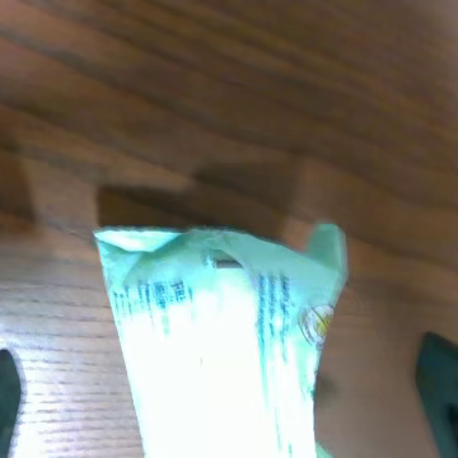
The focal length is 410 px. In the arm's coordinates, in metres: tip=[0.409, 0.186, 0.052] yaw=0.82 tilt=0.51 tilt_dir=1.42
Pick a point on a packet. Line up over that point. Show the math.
Packet: pixel (224, 299)
Spot straight below the gripper: (161, 327)
Error right in the picture ≈ 0.018 m
Error up in the picture ≈ 0.009 m
Picture right, in the arm's axes = (cos(yaw), sin(yaw)) = (cos(0.82), sin(0.82)) = (0.682, 0.731)
Picture up, in the arm's axes = (-sin(yaw), cos(yaw)) = (-0.731, 0.682)
Move = error right × picture right + error up × picture up = 0.018 × (0.682, 0.731) + 0.009 × (-0.731, 0.682) = (0.006, 0.019) m
Target = tip + move = (0.409, 0.186) + (0.006, 0.019) = (0.415, 0.205) m
Distance to move = √(0.006² + 0.019²) = 0.01992 m
Lined up to begin with (within 0.02 m)? 0.01992 < 0.02, so yes
